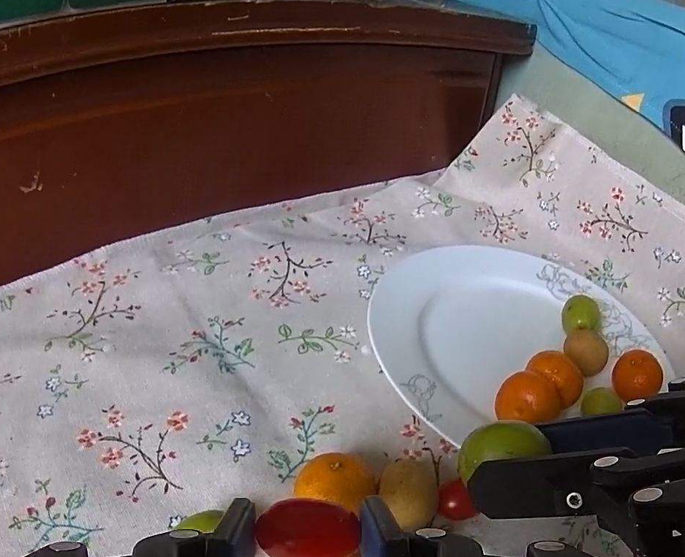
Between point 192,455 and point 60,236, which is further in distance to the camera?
point 60,236

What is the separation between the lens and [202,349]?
0.290m

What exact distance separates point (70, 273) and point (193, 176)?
0.338 ft

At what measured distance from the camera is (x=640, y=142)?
371 millimetres

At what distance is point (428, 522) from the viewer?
210 millimetres

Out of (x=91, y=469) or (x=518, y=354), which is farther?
(x=518, y=354)

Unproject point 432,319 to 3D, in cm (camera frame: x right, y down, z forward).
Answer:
(5.5, 2.4, 32.9)

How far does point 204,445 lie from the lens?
23.6 cm

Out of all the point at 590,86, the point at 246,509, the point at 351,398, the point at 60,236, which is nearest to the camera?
the point at 246,509

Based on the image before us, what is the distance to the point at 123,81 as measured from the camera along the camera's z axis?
288 mm

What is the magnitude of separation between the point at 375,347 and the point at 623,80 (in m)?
0.295

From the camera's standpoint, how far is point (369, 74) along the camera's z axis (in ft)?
1.261

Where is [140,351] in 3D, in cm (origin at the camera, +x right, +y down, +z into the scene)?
(-10.9, 3.7, 28.0)

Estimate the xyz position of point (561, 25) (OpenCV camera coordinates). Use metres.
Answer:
(0.183, -0.221, 0.402)

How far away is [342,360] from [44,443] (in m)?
0.163

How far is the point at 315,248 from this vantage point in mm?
365

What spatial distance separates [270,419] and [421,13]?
293 mm

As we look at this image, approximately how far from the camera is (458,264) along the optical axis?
0.373 m

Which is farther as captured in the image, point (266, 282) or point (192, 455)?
point (266, 282)

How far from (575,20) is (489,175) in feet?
0.529

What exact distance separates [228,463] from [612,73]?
0.392 m

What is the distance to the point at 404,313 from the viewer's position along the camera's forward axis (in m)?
0.321

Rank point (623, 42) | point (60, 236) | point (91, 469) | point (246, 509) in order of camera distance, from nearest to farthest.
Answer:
point (246, 509)
point (91, 469)
point (60, 236)
point (623, 42)
